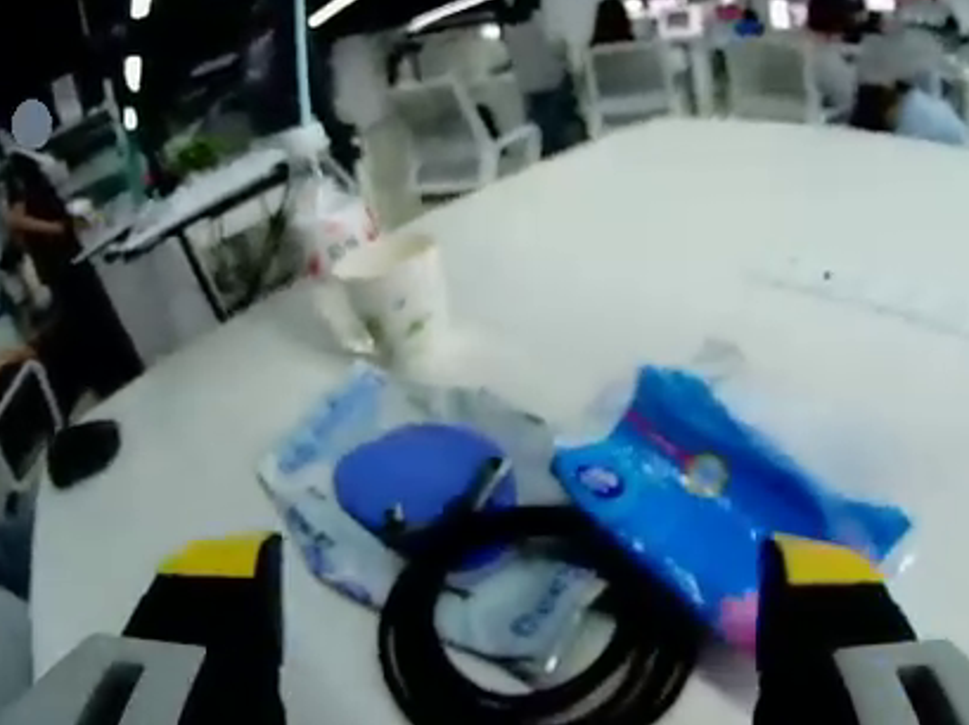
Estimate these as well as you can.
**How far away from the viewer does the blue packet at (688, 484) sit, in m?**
It's 0.183 m away.

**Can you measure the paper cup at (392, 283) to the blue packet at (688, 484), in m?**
Close to 0.208 m.

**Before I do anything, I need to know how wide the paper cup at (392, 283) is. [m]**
0.063 m wide.

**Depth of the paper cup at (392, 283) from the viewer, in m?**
0.305 m or so.

